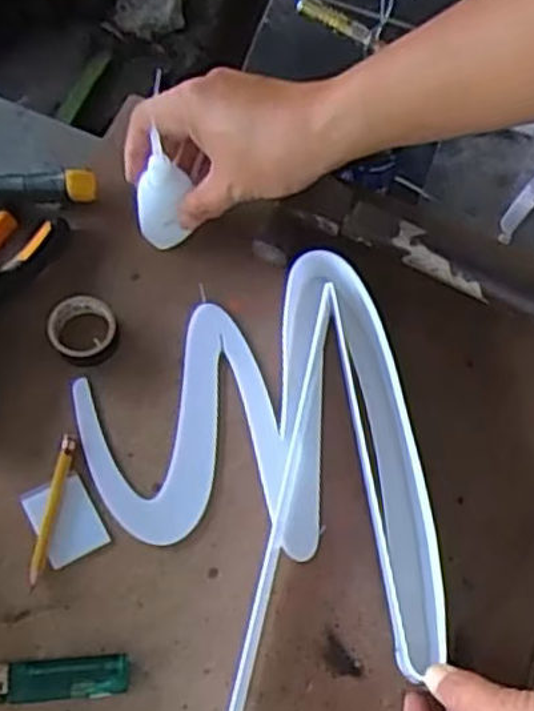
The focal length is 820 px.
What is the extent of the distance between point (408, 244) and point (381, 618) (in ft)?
0.841

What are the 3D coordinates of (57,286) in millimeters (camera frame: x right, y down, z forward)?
(-143, -46, 577)

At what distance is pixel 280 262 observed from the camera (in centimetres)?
58.4

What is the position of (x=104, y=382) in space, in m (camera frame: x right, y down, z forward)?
(-0.110, 0.019, 0.563)

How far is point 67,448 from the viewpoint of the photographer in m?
0.535

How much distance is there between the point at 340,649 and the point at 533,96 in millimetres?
336

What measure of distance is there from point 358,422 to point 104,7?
1.167m

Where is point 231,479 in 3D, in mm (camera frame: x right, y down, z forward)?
(-24, 83, 538)

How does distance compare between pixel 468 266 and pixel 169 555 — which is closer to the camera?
pixel 169 555

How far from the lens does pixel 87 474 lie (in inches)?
21.12

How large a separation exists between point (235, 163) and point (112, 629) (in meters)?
0.293

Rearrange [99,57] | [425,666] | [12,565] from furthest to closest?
[99,57] → [12,565] → [425,666]

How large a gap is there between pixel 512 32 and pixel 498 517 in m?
0.292

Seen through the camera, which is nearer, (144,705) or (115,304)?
(144,705)

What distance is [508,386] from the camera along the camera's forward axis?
1.866 feet

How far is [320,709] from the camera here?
1.581 ft

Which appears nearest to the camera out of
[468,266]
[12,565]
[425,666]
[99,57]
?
[425,666]

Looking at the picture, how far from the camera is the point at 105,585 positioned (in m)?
0.510

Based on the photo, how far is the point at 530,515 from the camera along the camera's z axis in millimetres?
525

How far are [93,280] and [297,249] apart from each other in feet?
0.473

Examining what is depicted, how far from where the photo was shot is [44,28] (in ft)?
4.728

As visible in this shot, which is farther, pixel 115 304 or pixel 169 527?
pixel 115 304

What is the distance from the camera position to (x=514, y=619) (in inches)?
19.19
